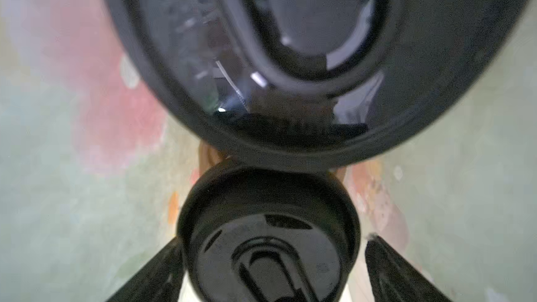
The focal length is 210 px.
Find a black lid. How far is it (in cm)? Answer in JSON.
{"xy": [274, 276], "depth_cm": 9.2}
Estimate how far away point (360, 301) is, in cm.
26.3
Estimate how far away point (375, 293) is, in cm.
9.5
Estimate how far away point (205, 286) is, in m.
0.10
